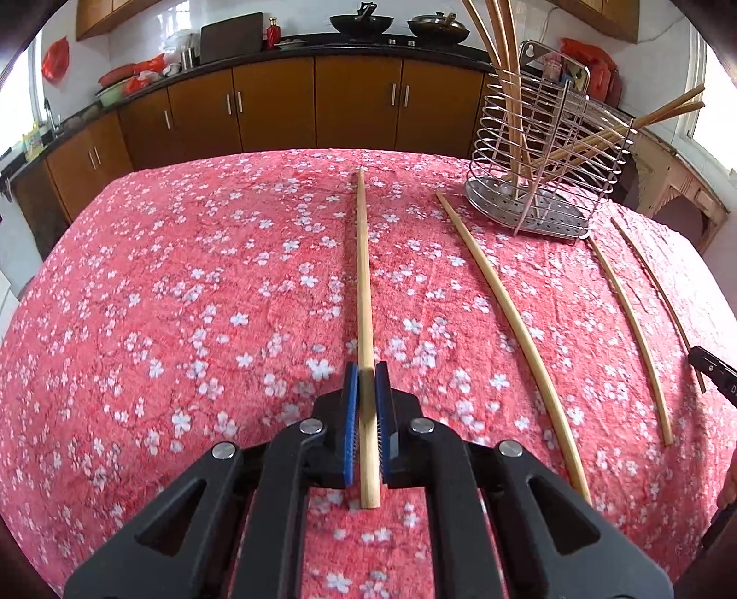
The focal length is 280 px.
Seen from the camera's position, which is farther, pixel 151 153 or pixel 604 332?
pixel 151 153

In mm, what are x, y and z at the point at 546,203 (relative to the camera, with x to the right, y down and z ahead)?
(180, -96, 233)

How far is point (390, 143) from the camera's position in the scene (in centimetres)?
119.6

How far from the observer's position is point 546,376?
0.405 ft

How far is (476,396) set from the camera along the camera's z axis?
0.405 feet

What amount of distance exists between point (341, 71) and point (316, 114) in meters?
0.232

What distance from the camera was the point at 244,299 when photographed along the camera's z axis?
0.501 ft

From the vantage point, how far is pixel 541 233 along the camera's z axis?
214 mm

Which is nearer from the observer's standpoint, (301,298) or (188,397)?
(188,397)

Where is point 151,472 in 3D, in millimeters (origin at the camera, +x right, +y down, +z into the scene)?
(-101, 81, 85)

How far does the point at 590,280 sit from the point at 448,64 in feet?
3.976

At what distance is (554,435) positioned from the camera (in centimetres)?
10.8

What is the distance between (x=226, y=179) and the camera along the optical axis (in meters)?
0.246

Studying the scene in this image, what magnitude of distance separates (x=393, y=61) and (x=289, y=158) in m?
1.049

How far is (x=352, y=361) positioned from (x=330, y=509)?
7.0 cm

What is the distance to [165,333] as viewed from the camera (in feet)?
0.437

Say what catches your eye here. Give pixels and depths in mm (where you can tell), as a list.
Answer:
- wire utensil rack (548, 152)
- red flowered tablecloth (184, 299): 149 mm
- long wooden chopstick (364, 285): 157 mm

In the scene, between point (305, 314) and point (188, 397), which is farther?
point (305, 314)
